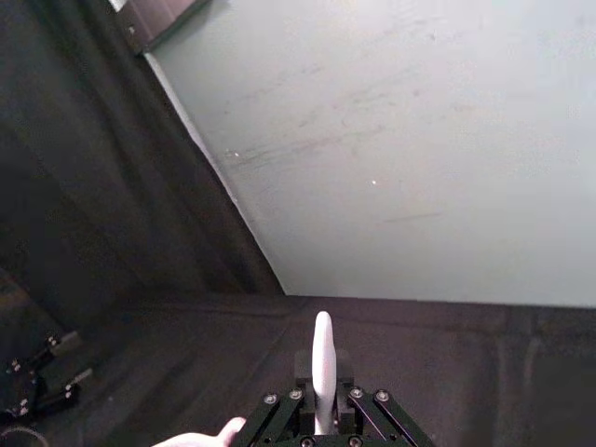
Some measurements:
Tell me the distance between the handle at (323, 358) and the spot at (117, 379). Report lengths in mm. About 555 millimetres.
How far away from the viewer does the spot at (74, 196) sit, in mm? About 826 millimetres.
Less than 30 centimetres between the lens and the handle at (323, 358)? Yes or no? Yes.
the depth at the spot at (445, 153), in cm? About 63.4 centimetres.
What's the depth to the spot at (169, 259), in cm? About 95.8 centimetres.
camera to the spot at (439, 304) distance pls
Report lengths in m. About 0.407 metres.
